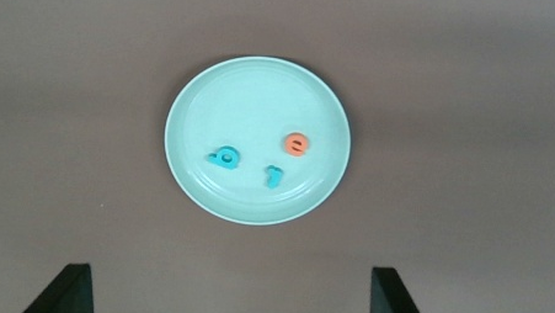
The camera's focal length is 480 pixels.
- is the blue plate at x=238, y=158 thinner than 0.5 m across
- yep
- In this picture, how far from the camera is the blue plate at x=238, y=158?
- approximately 53.4 cm
